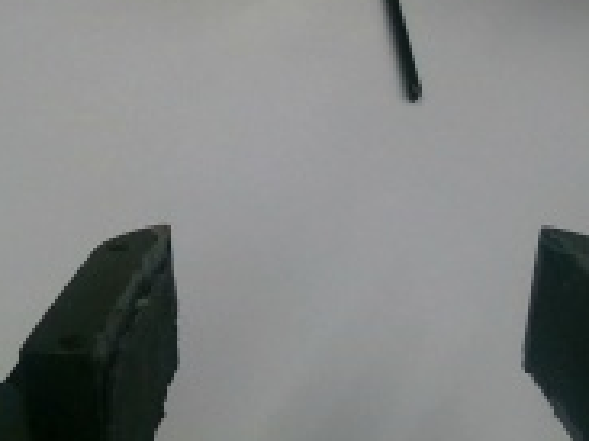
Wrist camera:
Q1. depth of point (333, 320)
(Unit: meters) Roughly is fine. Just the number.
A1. 0.21

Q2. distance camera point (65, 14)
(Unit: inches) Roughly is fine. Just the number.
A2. 12

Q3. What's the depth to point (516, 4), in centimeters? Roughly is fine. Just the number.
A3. 32

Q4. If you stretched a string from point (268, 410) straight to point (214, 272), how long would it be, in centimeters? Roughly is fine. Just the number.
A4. 5

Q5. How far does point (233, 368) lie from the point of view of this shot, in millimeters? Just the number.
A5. 197

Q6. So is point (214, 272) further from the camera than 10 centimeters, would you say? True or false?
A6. True

